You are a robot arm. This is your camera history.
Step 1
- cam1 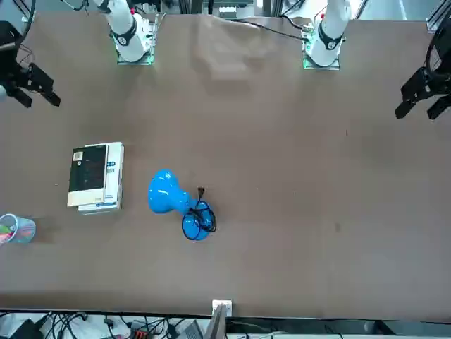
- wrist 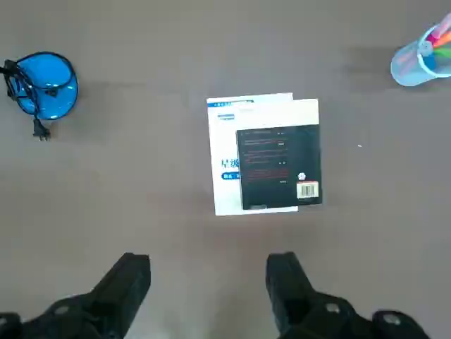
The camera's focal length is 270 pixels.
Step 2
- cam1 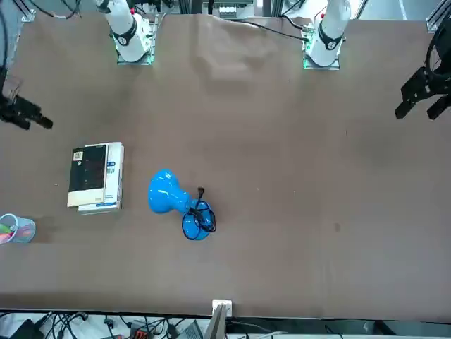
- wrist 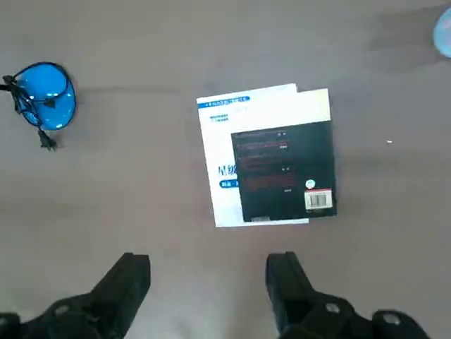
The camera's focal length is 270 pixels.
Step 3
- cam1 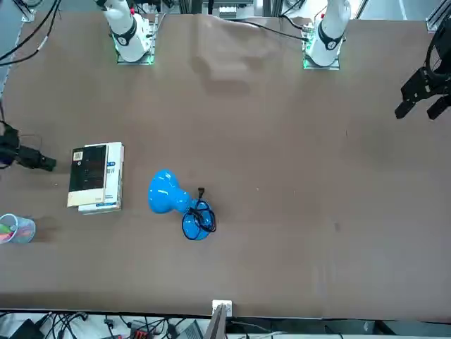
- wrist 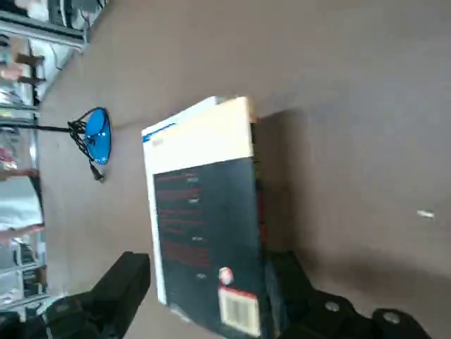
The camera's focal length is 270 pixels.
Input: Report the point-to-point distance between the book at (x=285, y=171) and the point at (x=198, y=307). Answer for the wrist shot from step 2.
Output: It comes to 38 cm.
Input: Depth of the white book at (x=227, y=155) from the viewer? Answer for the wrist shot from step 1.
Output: Approximately 55 cm.
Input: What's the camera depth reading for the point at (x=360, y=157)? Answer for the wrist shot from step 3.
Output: Maybe 20 cm.
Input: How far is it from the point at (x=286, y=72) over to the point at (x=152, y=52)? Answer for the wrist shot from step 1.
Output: Looks like 29 cm.
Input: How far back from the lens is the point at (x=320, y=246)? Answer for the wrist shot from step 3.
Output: Its depth is about 23 cm.
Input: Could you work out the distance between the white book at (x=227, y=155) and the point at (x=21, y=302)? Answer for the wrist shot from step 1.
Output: approx 62 cm
